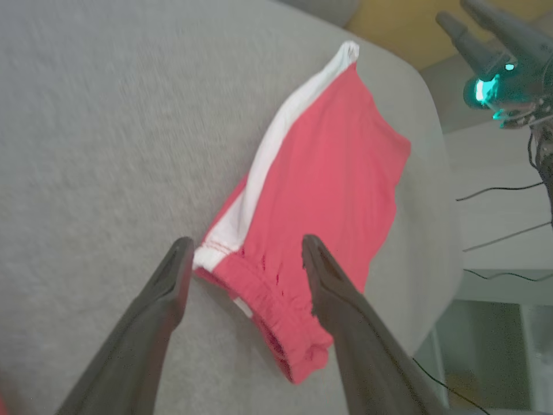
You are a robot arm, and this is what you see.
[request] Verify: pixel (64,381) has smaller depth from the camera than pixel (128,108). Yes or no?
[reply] yes
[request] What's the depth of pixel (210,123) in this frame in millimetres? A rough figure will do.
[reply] The camera is 191 mm from pixel (210,123).
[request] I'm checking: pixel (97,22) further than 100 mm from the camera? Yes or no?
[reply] yes
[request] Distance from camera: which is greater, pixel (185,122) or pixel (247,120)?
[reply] Pixel (247,120) is the farther one.
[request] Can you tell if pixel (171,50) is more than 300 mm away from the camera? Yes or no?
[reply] no
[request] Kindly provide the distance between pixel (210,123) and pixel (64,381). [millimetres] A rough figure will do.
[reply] Roughly 167 mm.
